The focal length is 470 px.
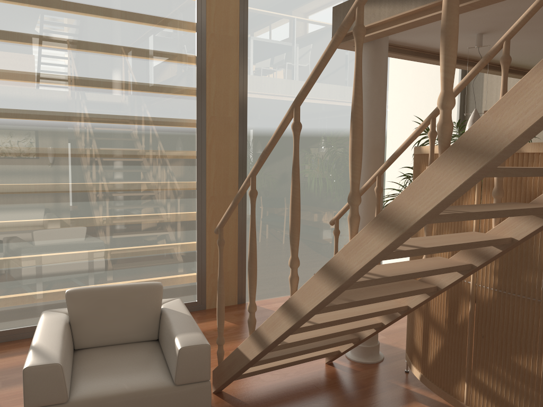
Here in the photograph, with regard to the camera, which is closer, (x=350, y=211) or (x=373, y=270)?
(x=350, y=211)

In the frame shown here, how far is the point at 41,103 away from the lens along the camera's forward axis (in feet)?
12.8

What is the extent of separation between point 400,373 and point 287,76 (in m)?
3.21

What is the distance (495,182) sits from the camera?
2.33 meters

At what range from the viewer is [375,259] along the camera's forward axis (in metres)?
1.76

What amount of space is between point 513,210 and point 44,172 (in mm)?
3555

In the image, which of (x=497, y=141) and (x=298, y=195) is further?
(x=298, y=195)

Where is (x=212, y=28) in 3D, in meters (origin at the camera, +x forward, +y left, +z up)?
(4.60, 0.58, 1.71)

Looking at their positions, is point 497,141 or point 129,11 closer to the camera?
point 497,141

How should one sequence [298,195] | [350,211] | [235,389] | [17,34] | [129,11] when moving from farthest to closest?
[129,11] → [17,34] → [235,389] → [298,195] → [350,211]

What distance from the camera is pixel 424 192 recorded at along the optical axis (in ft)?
4.99

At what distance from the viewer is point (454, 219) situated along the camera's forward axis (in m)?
1.70

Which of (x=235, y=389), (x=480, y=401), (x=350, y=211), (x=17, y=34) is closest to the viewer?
(x=350, y=211)

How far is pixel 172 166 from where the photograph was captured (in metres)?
4.52

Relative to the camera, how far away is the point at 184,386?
2.44 m

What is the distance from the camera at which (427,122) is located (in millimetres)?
2680

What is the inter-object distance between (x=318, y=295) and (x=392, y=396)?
4.86 ft

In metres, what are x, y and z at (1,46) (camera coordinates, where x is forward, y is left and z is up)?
(3.72, 2.14, 1.24)

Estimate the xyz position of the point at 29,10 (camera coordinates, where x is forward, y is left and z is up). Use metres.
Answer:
(3.80, 1.95, 1.56)

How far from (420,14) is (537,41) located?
52.5 inches

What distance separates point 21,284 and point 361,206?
2.88 meters

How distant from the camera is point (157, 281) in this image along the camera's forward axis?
4543mm

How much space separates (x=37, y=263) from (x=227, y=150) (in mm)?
2030
